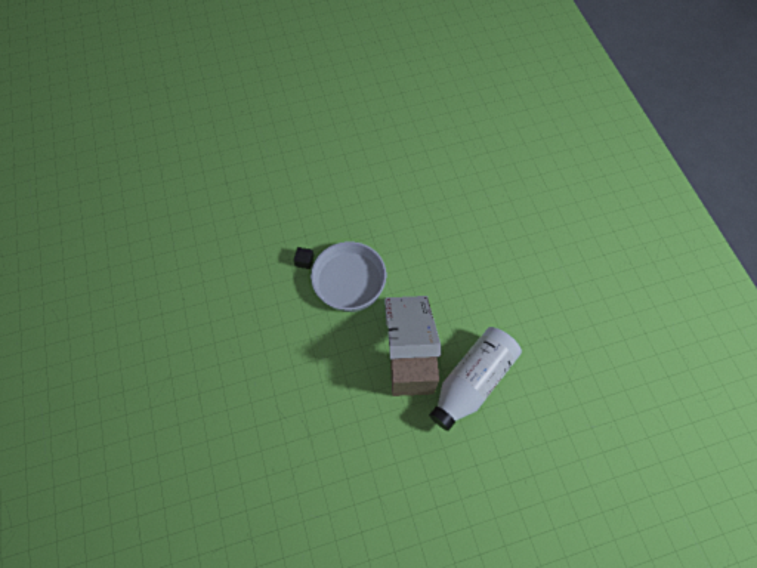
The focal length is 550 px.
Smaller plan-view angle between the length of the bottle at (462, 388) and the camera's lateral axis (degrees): 50
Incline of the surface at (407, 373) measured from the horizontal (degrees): 2
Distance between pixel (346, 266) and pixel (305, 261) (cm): 5.8
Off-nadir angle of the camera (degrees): 24
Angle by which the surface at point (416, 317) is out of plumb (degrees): 48
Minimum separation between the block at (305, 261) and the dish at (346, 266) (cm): 0.8
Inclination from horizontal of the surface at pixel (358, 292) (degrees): 0
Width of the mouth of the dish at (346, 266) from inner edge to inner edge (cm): 9.5
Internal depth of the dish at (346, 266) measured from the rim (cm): 2.1
